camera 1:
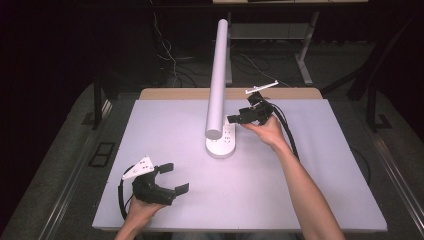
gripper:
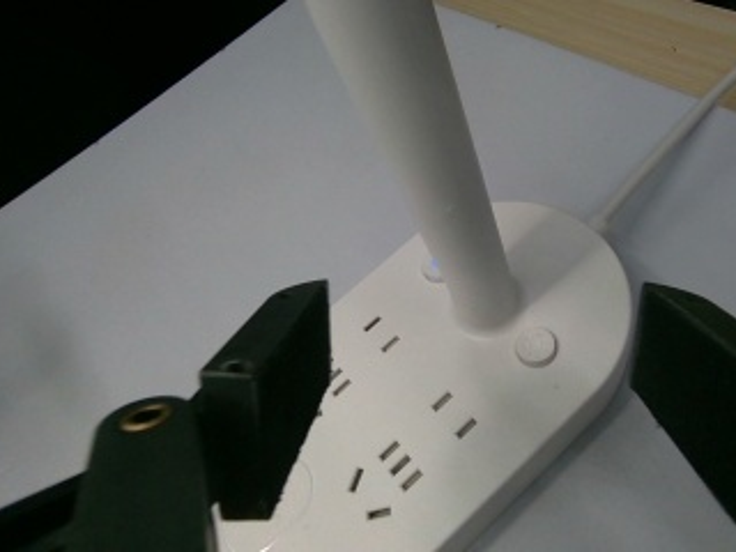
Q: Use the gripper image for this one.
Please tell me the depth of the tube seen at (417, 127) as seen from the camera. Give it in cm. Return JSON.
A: {"value_cm": 10.8}
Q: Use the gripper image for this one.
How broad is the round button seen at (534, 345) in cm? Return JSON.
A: {"value_cm": 1.4}
